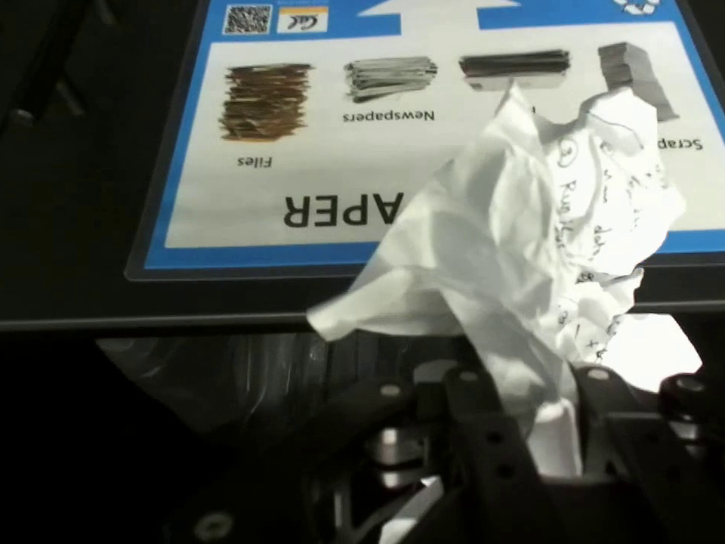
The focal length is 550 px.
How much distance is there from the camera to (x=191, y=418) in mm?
430

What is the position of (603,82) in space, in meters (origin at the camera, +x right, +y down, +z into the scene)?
(0.130, -0.102, 0.292)

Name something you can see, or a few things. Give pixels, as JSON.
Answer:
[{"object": "crumpled paper wad", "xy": [490, 235]}]

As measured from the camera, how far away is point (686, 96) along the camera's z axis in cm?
28.2

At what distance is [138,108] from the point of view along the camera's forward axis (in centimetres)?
31.0

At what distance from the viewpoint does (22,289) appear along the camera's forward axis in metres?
0.257

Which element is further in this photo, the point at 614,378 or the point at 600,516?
the point at 614,378

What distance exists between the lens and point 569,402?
130mm

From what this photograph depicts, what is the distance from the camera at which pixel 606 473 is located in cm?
10.9

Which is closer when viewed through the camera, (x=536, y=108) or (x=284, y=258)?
(x=284, y=258)

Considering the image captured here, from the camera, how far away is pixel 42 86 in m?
0.279

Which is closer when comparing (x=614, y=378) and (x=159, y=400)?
(x=614, y=378)

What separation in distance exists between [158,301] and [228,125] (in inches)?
4.16

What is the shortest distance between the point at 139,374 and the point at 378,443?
0.279m

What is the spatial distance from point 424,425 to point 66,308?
20.5 centimetres

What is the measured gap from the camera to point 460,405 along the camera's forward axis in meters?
0.114

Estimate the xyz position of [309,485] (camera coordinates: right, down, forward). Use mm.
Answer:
(-9, 38, 98)

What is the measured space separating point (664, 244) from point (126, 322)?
238 millimetres
